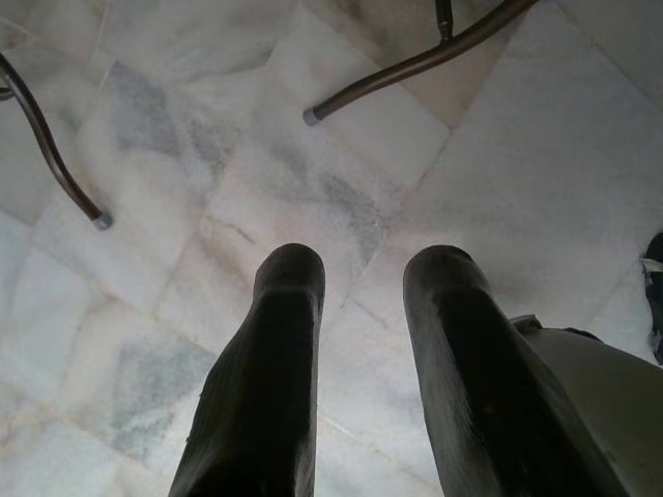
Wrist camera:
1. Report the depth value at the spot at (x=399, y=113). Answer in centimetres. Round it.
about 63 centimeters
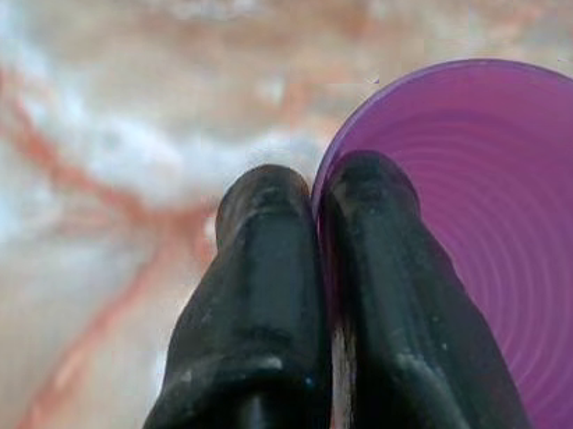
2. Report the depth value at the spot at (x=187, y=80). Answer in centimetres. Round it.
about 32 centimeters
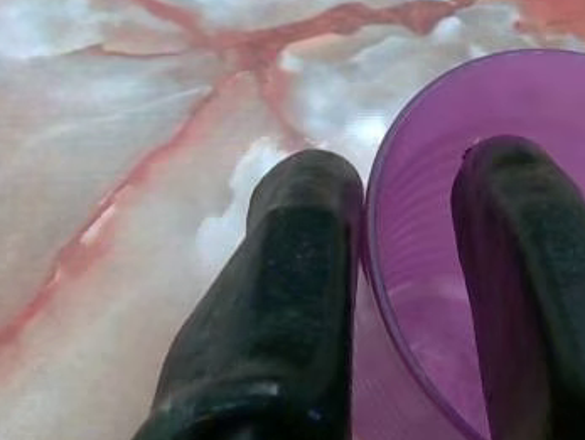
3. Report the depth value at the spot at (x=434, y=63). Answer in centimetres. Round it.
about 23 centimeters
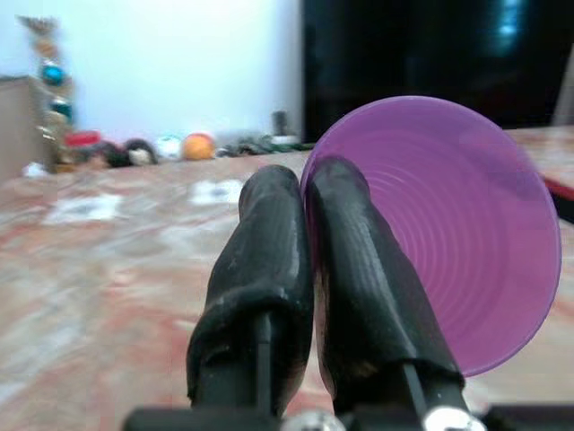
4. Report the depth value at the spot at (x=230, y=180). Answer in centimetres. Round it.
about 70 centimeters
